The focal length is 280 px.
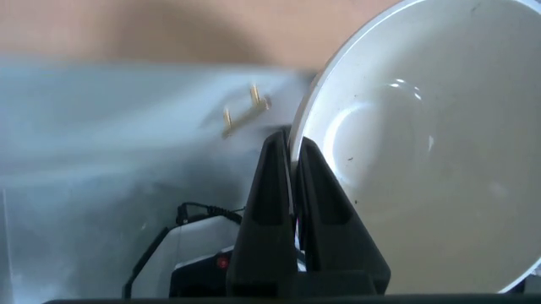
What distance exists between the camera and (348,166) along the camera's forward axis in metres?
0.16

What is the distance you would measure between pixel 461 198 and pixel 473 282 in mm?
43

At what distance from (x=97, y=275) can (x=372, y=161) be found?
0.92 metres

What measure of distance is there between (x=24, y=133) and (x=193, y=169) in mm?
600

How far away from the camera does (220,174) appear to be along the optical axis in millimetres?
981

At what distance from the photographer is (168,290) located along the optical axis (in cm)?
68.0

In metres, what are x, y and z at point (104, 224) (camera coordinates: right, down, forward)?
(-0.485, 0.205, 0.796)

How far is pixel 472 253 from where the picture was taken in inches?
5.62

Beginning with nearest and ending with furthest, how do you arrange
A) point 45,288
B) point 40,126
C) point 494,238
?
1. point 494,238
2. point 40,126
3. point 45,288

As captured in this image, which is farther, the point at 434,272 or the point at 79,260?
the point at 79,260

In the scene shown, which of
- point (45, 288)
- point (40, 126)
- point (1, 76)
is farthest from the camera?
point (45, 288)

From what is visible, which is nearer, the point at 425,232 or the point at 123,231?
the point at 425,232

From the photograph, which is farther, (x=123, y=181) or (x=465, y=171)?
(x=123, y=181)

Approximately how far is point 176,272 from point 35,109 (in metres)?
0.53

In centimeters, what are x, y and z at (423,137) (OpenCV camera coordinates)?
(9.0, -1.0, 16.2)

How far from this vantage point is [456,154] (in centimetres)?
15.7

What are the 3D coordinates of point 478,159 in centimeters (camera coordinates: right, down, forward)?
(11.5, 0.3, 15.1)

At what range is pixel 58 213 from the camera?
29.33 inches

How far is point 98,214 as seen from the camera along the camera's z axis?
0.79 meters

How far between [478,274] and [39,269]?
0.96m

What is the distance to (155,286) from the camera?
66.4 cm

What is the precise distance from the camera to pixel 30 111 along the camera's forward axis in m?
0.28

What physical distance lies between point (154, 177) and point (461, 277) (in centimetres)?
88.0
